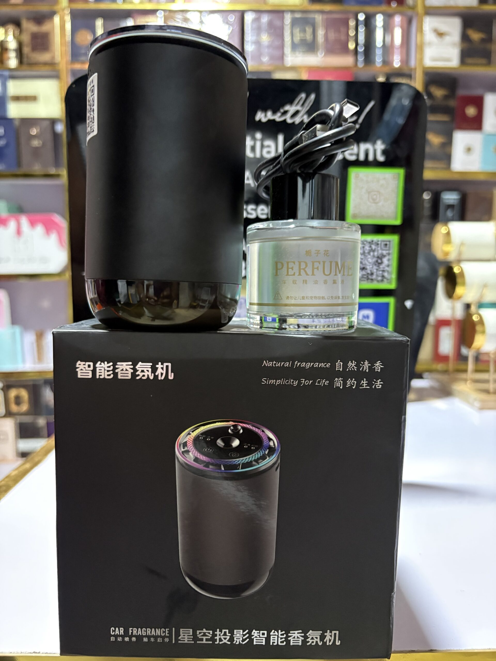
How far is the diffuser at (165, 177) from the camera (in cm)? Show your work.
Edges: (167, 24), (163, 329)
True span ≈ 12.4 cm
Apparent span = sqrt((167 - 163)^2 + (329 - 24)^2) = 305 px
Focal length ≈ 500 px
Depth = focal length * true span / apparent span = 500 * 12.4 / 305 = 20.3 cm
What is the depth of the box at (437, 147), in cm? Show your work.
Edges: (440, 120), (436, 169)
True span ≈ 13.0 cm
Apparent span = sqrt((440 - 436)^2 + (169 - 120)^2) = 49 px
Depth = focal length * true span / apparent span = 500 * 13.0 / 49 = 132.7 cm
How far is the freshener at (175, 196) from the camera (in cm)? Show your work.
Edges: (169, 25), (163, 330)
True span ≈ 12.4 cm
Apparent span = sqrt((169 - 163)^2 + (330 - 25)^2) = 305 px
Depth = focal length * true span / apparent span = 500 * 12.4 / 305 = 20.3 cm
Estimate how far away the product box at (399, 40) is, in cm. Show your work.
Edges: (398, 14), (398, 67)
True span ≈ 13.9 cm
Apparent span = 67 - 14 = 53 px
Depth = focal length * true span / apparent span = 500 * 13.9 / 53 = 131.1 cm
